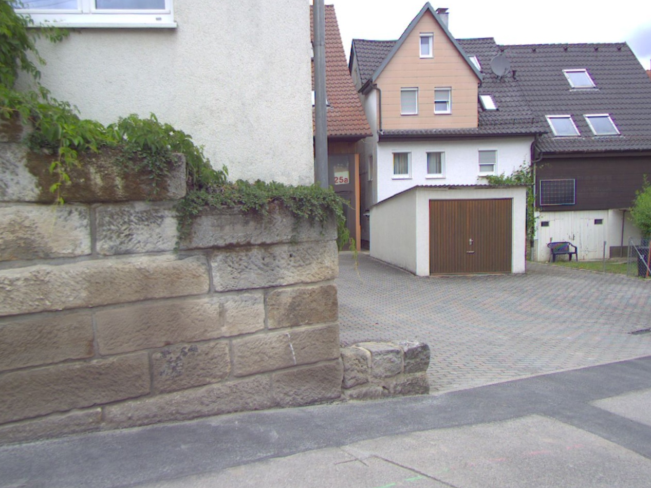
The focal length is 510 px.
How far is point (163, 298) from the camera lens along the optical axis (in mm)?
3358

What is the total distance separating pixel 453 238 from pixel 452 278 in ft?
5.04

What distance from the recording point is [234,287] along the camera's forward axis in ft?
12.0

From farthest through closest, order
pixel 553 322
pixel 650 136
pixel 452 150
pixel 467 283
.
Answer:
pixel 650 136 > pixel 452 150 > pixel 467 283 > pixel 553 322

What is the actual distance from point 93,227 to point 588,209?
975 inches

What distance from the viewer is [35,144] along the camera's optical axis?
2909 mm

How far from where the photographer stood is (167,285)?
132 inches

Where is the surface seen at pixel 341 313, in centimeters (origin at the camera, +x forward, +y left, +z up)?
(964, -29, -127)

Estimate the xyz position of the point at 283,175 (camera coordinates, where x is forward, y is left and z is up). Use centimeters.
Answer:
(421, 36, 55)

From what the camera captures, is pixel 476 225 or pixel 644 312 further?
pixel 476 225

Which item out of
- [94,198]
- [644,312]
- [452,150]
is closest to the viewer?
[94,198]

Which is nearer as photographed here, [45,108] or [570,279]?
[45,108]

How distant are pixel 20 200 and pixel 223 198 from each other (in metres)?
1.33

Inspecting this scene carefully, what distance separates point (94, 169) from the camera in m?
3.07

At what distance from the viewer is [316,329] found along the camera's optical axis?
4036 mm

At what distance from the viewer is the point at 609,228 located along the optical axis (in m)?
24.2

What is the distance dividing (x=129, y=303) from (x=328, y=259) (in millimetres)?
1609

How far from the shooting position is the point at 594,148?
23.3 meters

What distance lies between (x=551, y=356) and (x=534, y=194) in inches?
720

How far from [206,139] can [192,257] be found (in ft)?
3.59

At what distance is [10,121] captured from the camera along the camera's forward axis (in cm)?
277

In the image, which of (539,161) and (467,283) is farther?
(539,161)

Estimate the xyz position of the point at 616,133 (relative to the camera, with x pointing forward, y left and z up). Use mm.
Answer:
(24278, -12838, 4738)
